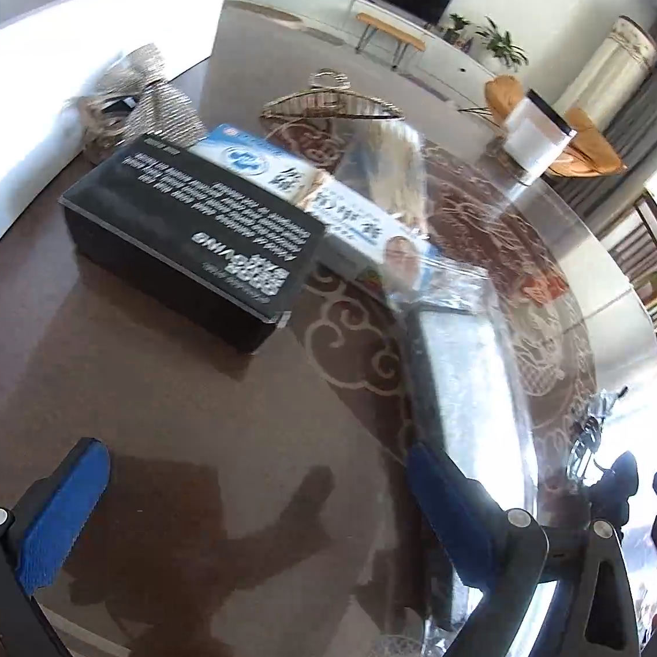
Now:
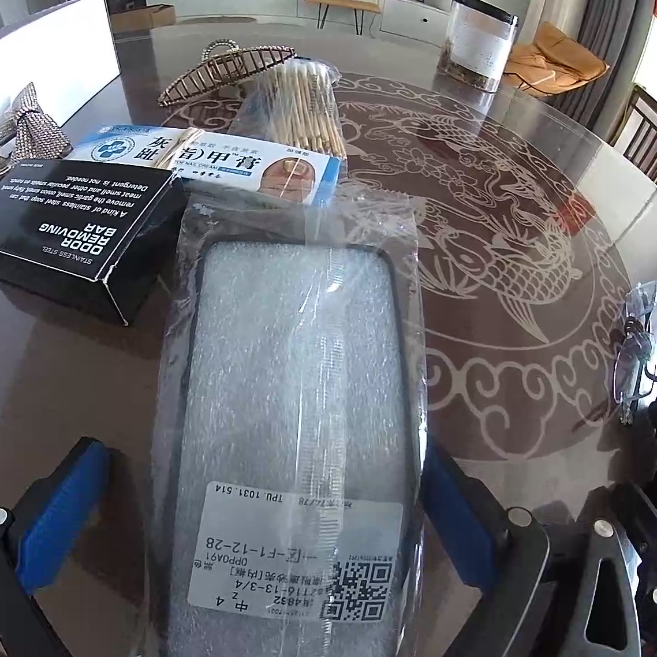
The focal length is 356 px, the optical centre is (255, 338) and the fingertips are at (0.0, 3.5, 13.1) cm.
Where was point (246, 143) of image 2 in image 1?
[368, 207]
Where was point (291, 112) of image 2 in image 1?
[392, 179]
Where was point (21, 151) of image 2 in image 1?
[142, 121]
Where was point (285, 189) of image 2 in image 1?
[401, 269]
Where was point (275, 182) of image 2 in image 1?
[394, 259]
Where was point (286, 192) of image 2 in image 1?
[402, 272]
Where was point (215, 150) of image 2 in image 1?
[344, 205]
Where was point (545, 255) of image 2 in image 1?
[544, 356]
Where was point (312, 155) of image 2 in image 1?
[418, 239]
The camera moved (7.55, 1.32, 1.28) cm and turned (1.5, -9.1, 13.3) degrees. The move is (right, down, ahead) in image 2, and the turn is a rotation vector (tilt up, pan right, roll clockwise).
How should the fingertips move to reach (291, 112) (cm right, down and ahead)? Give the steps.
In image 1: (392, 179)
Lens distortion: too large to triangulate
Depth by eye ≈ 18.8 cm
Right of the camera ≈ 2.3 cm
Down from the camera ≈ -14.1 cm
Offset = (right, down, depth) − fingertips = (2.3, -14.1, 18.8) − (0.0, 3.5, 13.1) = (2.3, -17.6, 5.7) cm
Between the fingers? no
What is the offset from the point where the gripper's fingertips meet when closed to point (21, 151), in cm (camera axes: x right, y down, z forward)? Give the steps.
In image 1: (142, 121)
Lens distortion: too large to triangulate
Depth by eye ≈ 14.8 cm
Right of the camera ≈ -13.2 cm
Down from the camera ≈ -10.6 cm
Offset = (right, down, depth) − fingertips = (-13.2, -10.6, 14.8) − (0.0, 3.5, 13.1) = (-13.2, -14.1, 1.7) cm
Between the fingers? no
